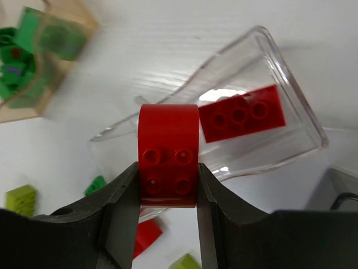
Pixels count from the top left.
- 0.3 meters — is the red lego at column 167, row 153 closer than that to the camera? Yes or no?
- Yes.
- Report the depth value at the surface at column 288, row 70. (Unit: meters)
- 0.190 meters or so.
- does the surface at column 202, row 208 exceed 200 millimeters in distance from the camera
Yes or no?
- No.
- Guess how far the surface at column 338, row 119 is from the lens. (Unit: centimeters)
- It's about 18.2 centimeters away.
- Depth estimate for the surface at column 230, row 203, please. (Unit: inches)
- Depth: 3.3 inches.
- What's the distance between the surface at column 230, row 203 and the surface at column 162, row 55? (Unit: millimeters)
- ~181 millimeters
